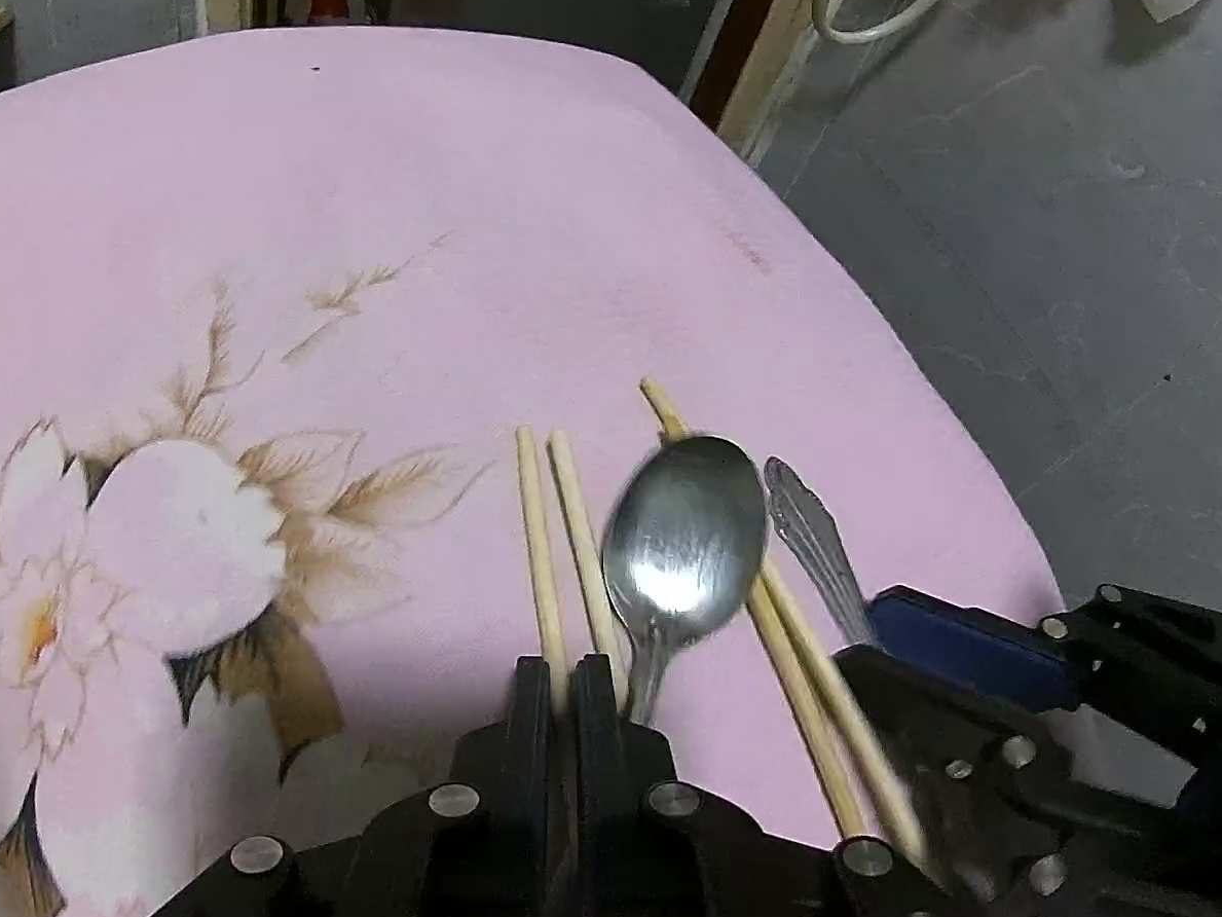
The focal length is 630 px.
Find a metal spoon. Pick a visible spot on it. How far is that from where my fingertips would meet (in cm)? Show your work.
Where the fingertips would meet: pixel (552, 679), depth ~ 13.1 cm
Metal spoon: pixel (683, 543), depth ~ 13.0 cm
Forward = object depth - fingertip depth = 13.0 - 13.1 = -0.1 cm
Right of the fingertips ~ 2.8 cm
Down from the fingertips ~ -2.9 cm
Total distance = sqrt(forward**2 + right**2 + down**2) = sqrt((-0.1)**2 + 2.8**2 + (-2.9)**2) = 4.0 cm
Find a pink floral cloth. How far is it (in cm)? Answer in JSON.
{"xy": [124, 515], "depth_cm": 11.4}
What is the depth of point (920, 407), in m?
0.192
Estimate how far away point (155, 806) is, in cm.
9.1
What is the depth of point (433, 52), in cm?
23.5
